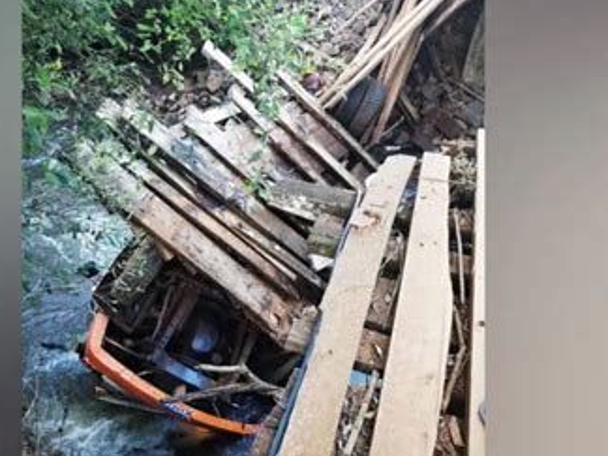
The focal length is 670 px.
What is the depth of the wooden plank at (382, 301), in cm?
155.9
